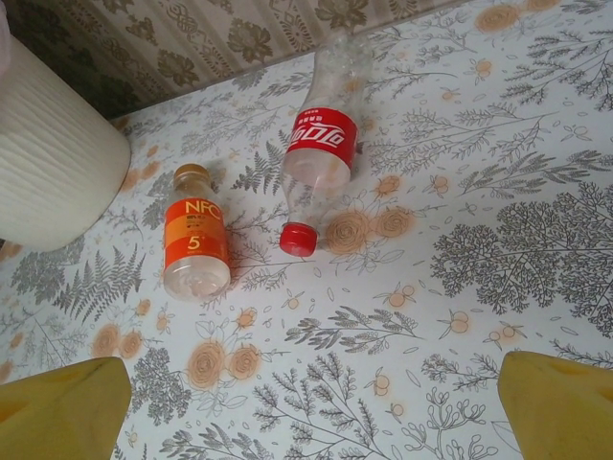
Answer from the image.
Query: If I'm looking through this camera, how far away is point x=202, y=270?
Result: 32.6 centimeters.
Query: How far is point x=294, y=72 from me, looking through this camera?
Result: 48.1 centimeters.
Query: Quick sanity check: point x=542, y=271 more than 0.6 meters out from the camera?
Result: No.
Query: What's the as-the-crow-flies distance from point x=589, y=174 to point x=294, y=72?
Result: 34.9 centimeters.
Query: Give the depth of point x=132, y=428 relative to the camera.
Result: 33.5 centimeters.
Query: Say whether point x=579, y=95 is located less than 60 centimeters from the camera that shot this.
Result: Yes.
